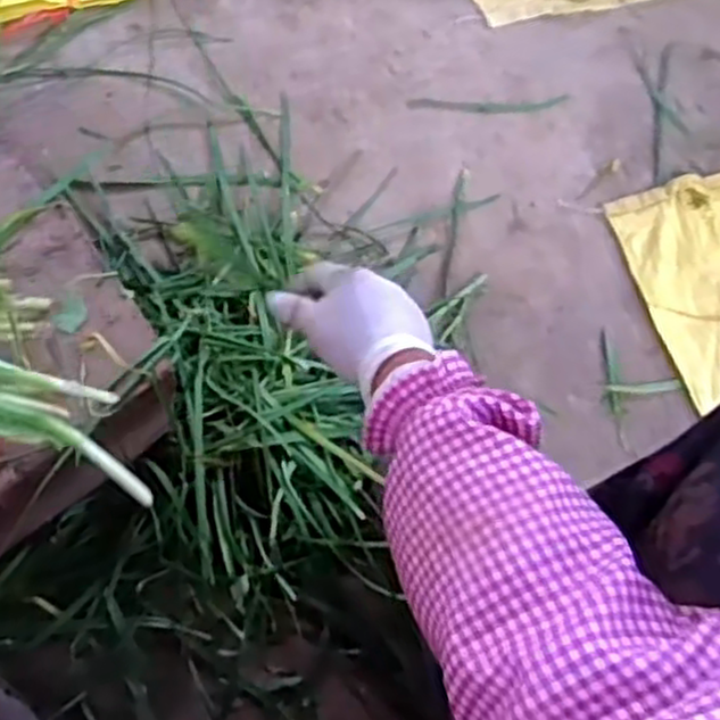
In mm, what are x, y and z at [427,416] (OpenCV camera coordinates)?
(29, 27, 452)

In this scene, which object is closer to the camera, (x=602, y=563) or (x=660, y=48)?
(x=602, y=563)

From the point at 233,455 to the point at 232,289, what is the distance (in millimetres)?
162

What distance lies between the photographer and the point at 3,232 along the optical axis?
1.795ft

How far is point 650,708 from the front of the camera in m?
0.369

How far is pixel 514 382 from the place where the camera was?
83.3 centimetres

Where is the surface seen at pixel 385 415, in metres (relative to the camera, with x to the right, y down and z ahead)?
(0.008, 0.029, 0.470)

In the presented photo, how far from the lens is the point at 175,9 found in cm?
86.0

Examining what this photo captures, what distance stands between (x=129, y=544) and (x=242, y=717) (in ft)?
0.525

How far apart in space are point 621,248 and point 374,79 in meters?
0.305

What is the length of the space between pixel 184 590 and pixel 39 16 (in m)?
0.613

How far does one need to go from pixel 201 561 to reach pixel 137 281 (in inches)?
10.48

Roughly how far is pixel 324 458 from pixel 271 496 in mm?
55

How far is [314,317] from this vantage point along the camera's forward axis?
0.516m

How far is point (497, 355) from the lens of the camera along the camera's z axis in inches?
32.98

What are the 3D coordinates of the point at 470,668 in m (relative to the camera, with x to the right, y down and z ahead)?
(0.043, 0.136, 0.407)

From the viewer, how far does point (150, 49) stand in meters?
0.847

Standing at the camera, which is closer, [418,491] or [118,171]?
[418,491]

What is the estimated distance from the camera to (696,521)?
0.433 m

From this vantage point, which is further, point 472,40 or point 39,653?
point 472,40

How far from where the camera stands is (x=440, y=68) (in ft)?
3.032

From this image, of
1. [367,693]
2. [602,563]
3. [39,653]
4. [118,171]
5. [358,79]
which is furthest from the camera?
[358,79]

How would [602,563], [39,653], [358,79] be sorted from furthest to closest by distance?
[358,79] > [39,653] > [602,563]
